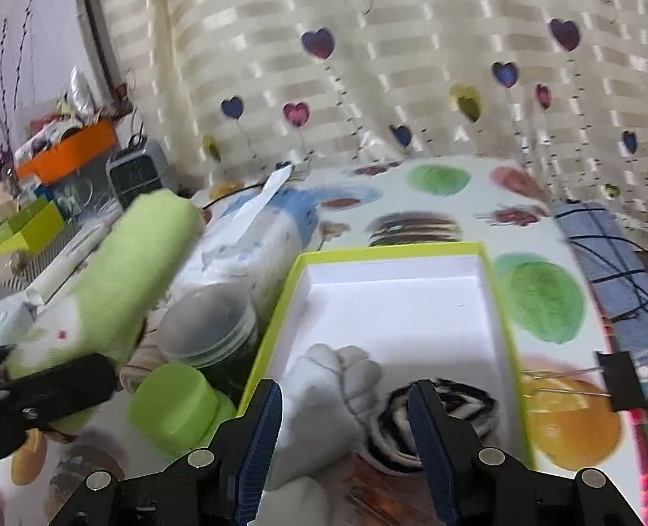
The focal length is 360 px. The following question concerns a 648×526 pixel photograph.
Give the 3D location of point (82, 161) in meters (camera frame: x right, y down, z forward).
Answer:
(-0.572, -0.254, 0.677)

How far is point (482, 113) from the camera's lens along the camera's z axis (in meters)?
0.558

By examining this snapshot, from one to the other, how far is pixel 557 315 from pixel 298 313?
20.4cm

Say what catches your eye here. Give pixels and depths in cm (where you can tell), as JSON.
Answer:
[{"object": "black-and-white striped roll", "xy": [402, 433]}, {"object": "grey rolled cloth", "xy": [324, 404], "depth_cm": 16.3}]

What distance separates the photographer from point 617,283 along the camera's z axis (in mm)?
438

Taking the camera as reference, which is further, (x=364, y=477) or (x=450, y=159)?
(x=450, y=159)

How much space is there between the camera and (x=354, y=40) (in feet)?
1.746

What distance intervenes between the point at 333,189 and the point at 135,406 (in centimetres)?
38.3

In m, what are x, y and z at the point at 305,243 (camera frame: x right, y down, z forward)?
(-0.017, -0.017, 0.324)

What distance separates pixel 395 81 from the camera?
562 millimetres

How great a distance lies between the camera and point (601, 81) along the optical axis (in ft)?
1.443

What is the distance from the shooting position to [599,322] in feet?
0.677

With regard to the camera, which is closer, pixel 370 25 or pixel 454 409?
pixel 454 409

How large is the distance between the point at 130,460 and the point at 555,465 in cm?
27.8

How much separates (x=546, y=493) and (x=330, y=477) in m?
0.116

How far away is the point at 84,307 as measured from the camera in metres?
0.108

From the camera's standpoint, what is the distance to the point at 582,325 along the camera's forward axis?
0.209 m

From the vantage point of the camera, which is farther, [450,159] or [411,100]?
[411,100]
